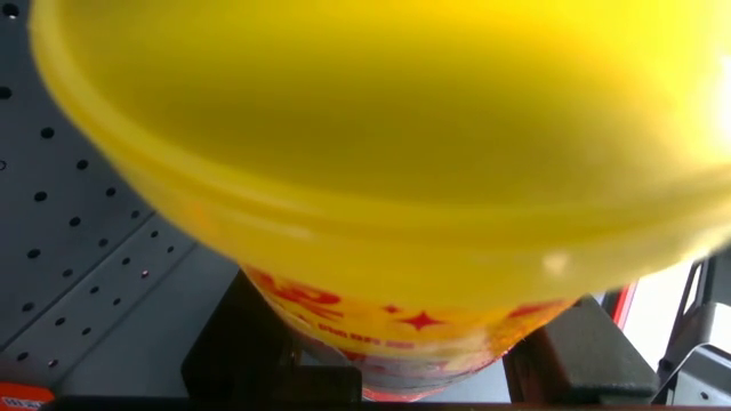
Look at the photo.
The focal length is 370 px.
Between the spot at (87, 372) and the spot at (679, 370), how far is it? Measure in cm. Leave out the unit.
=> 51.4
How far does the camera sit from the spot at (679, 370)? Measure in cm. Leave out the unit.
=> 36.4
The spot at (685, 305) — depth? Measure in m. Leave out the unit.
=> 0.397
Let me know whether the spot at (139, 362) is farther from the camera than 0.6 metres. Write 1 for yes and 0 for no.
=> 0
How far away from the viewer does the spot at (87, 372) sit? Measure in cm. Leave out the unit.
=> 25.1
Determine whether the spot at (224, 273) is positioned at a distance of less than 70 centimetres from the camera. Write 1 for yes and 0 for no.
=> 1
